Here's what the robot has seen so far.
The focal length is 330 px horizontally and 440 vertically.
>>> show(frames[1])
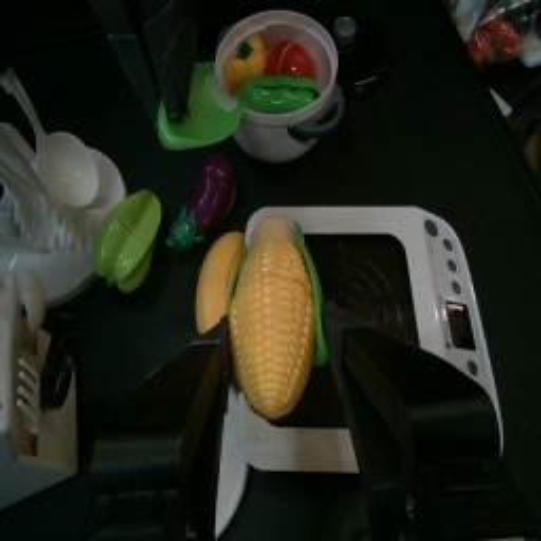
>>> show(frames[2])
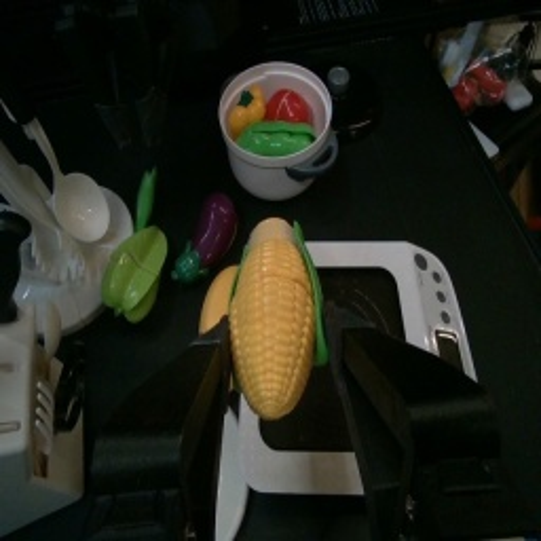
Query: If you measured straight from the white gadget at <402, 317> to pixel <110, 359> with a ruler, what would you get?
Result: ~244 mm.
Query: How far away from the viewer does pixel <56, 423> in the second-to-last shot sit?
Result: ~215 mm.
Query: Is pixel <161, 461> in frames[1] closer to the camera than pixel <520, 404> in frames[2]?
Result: Yep.
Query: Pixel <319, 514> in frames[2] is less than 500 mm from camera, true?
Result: Yep.
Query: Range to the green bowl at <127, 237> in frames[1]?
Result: ~261 mm.
